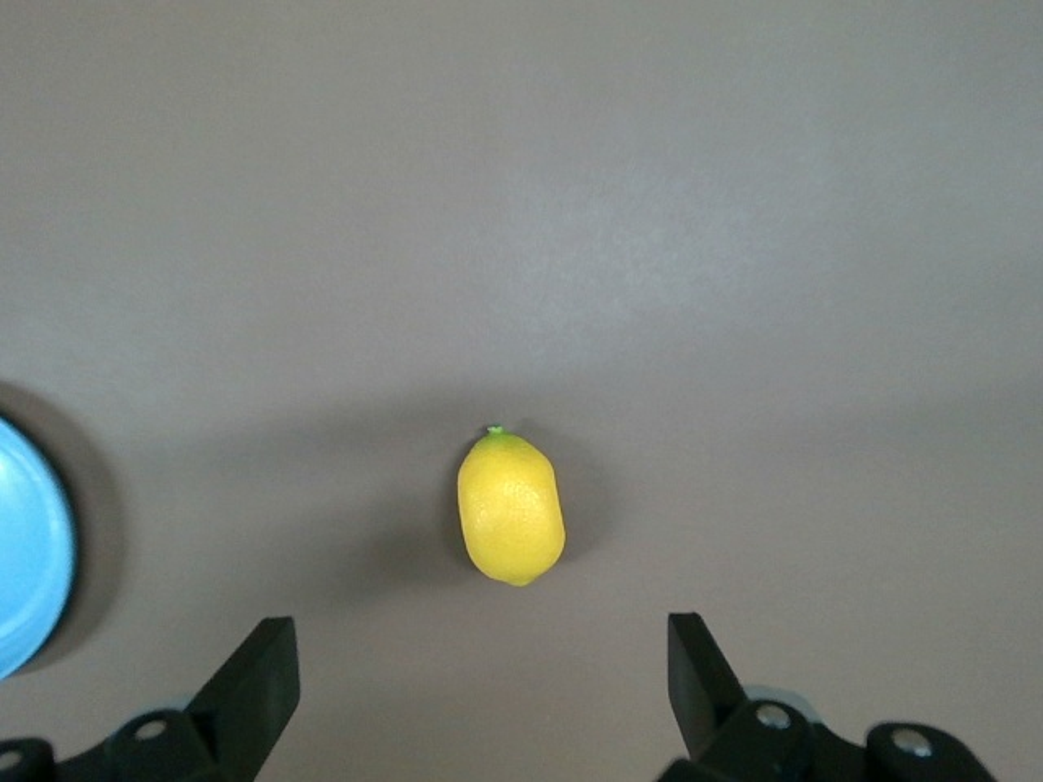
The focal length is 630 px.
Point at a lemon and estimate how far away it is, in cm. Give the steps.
Pixel: (512, 505)
Edge pixels: (495, 425), (523, 585)
Size in pixels = √((523 − 495)² + (585 − 425)²) = 162 px
Real size ≈ 9.4 cm
Depth = focal length × real size ÷ size in pixels = 630 × 9.4 ÷ 162 = 36.6 cm
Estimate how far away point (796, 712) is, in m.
0.105
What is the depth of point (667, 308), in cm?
38.5
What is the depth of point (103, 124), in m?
0.375
